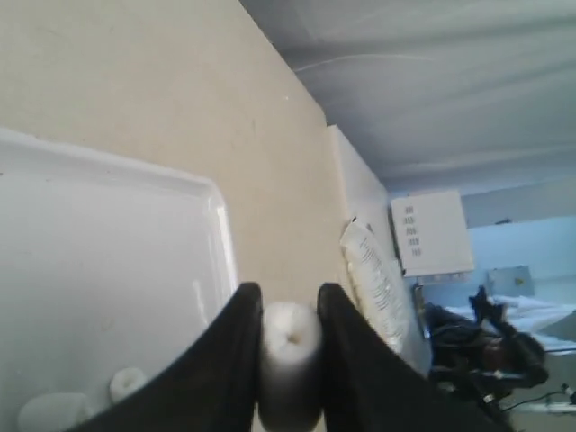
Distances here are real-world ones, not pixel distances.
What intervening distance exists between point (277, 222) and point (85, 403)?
1.172 ft

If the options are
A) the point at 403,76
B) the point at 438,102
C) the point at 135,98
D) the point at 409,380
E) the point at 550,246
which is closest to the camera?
the point at 409,380

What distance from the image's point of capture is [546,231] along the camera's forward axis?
4363 millimetres

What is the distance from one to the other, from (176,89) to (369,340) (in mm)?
351

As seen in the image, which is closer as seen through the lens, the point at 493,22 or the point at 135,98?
the point at 135,98

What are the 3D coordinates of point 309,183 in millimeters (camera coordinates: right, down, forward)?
(38, -21, 754)

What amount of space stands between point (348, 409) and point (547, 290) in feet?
17.063

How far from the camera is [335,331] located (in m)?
0.092

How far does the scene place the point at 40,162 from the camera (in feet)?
0.758

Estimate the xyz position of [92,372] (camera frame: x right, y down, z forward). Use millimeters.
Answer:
(-101, 92, 233)

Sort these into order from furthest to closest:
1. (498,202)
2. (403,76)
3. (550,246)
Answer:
(550,246), (498,202), (403,76)

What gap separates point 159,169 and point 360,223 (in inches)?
26.60

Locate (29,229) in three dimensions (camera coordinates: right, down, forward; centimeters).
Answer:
(-12.5, 1.6, 21.8)

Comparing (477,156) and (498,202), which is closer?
(477,156)

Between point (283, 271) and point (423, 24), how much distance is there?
62.7cm

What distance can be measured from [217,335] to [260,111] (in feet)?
1.767

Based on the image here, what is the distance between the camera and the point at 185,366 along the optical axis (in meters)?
0.076

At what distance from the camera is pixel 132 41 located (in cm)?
34.4

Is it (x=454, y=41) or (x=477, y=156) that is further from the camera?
(x=477, y=156)

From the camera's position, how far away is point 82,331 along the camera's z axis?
0.233m

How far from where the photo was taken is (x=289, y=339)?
0.327 ft

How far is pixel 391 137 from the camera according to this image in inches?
56.74

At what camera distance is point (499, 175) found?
199.1cm
